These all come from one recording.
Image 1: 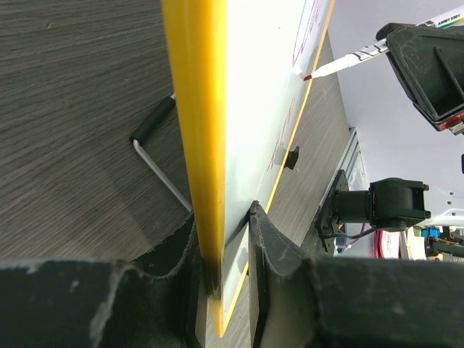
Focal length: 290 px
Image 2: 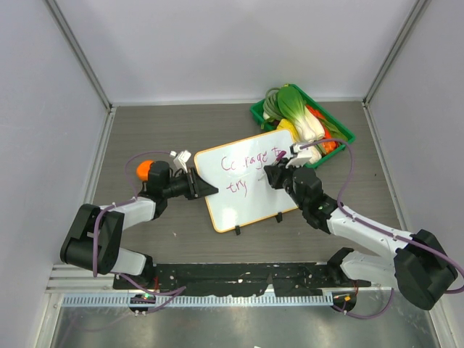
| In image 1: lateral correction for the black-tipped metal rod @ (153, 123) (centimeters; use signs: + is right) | -5.7 |
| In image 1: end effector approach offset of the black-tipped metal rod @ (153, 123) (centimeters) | 9.0 |
